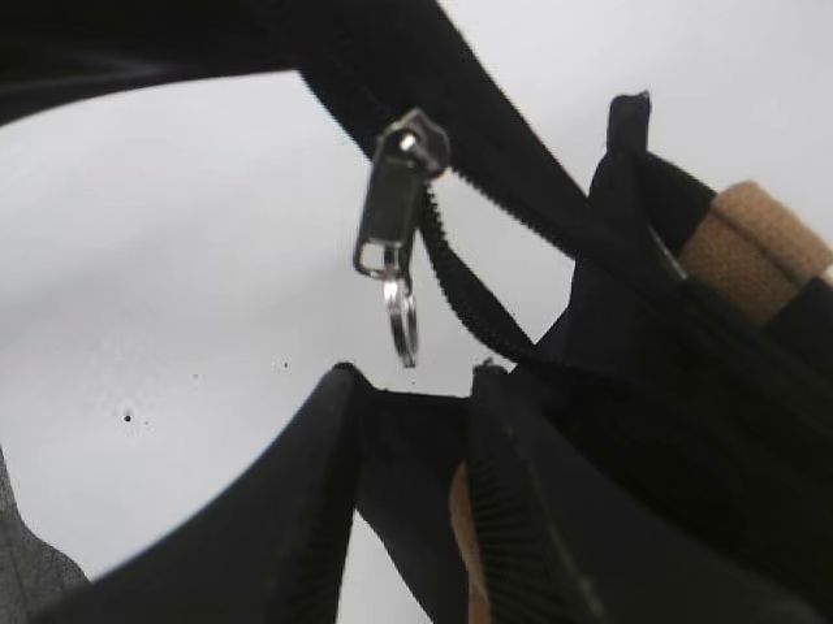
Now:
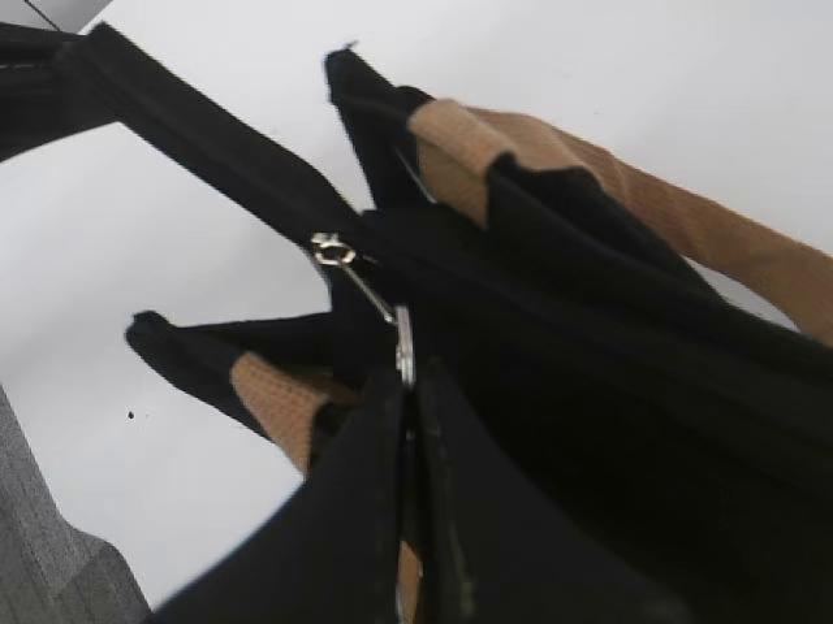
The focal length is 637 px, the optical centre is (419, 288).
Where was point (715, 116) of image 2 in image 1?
out of view
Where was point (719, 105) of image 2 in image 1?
out of view
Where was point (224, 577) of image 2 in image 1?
on the gripper
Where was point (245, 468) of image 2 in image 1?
hidden
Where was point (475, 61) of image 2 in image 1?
hidden
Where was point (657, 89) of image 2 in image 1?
[810, 209]
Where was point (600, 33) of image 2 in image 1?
[754, 136]
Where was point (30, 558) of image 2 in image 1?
out of view
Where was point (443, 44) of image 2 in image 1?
[581, 101]
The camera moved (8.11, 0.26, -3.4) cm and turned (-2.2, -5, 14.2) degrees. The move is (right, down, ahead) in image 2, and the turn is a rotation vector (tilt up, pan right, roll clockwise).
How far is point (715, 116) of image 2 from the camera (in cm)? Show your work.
Match in image 1: out of view, so can't triangulate
Estimated depth ≈ 32.0 cm
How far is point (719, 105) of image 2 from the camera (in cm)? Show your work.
Match in image 1: out of view, so can't triangulate
Estimated depth ≈ 32.1 cm
